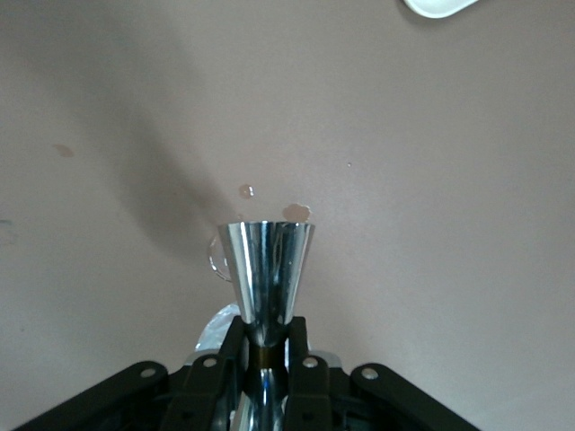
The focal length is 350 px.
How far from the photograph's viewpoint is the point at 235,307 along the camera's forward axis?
0.241 metres

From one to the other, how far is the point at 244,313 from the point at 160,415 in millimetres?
44

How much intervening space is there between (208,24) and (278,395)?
259 millimetres

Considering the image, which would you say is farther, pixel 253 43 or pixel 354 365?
pixel 354 365

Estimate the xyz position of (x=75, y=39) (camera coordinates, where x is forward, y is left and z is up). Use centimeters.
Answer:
(25.3, 15.7, 13.2)

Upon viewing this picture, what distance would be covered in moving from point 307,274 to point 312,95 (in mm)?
184

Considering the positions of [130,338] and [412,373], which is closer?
[130,338]

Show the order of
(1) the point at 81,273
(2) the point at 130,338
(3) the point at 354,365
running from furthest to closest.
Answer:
(3) the point at 354,365 > (2) the point at 130,338 > (1) the point at 81,273

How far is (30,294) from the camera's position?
333 mm

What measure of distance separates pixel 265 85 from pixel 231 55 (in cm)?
3.5

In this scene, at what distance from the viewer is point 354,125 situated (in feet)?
1.033

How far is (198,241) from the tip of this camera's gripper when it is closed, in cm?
19.6

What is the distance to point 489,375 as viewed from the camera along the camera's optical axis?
51.0cm

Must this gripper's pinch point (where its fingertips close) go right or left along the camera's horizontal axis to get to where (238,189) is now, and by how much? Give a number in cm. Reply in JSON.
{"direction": "left", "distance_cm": 3.8}

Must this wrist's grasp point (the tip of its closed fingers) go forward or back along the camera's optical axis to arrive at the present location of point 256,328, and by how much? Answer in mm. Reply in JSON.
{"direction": "back", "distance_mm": 30}

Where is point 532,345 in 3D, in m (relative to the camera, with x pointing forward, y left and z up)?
(0.495, -0.347, -0.181)

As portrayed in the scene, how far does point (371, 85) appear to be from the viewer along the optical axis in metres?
0.302

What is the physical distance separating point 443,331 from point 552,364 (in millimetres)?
222

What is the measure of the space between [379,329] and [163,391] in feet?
1.195

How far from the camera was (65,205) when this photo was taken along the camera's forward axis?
30.3 centimetres

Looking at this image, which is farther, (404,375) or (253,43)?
(404,375)

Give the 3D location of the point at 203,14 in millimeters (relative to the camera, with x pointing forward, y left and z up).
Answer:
(259, 65, 154)

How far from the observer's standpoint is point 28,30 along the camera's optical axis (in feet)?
0.808

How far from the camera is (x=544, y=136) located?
35.2 cm

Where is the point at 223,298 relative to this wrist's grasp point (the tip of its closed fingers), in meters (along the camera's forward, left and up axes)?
(0.208, 0.061, -0.023)

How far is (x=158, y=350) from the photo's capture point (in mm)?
389

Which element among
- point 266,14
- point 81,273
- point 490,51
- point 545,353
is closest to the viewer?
point 266,14
